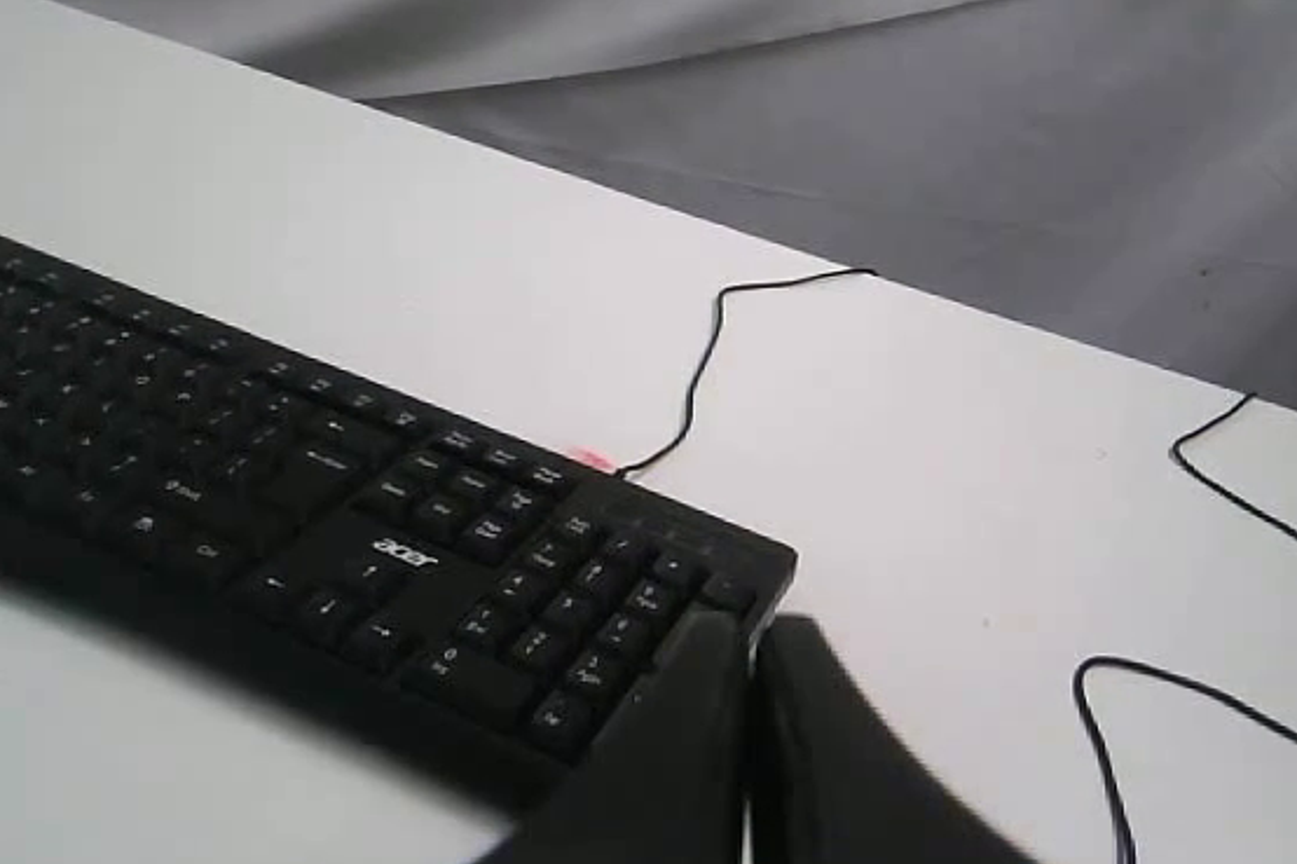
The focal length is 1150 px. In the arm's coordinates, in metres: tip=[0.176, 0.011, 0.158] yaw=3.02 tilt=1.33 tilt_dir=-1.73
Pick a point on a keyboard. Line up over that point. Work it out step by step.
Keyboard: at (443, 586)
Spot straight below the gripper: below the picture
Gap right in the picture ≈ -0.064 m
Gap up in the picture ≈ 0.198 m
Picture right, in the arm's axes = (cos(yaw), sin(yaw)) = (cos(3.02), sin(3.02)) = (-0.993, 0.121)
Picture up, in the arm's axes = (-sin(yaw), cos(yaw)) = (-0.121, -0.993)
Move = gap right × picture right + gap up × picture up = -0.064 × (-0.993, 0.121) + 0.198 × (-0.121, -0.993) = (0.040, -0.204) m
Target = tip + move = (0.176, 0.011) + (0.040, -0.204) = (0.216, -0.193) m
Distance to move = √(0.040² + (-0.204)²) = 0.208 m
Lined up before the move (within 0.02 m)? 0.208 ≥ 0.02, so no
